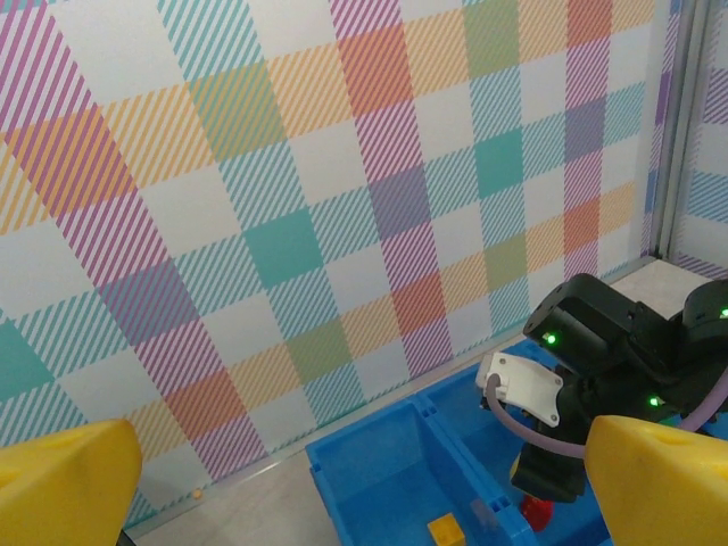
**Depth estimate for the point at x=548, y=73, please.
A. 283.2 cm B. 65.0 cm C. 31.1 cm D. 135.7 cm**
B

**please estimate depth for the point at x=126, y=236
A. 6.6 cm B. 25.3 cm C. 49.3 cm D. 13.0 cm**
C

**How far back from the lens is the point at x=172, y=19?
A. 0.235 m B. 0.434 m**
B

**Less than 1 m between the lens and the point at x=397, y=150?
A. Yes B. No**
A

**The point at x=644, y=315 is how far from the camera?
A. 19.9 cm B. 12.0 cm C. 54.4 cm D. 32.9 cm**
D

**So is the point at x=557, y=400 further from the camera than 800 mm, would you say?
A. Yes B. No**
B

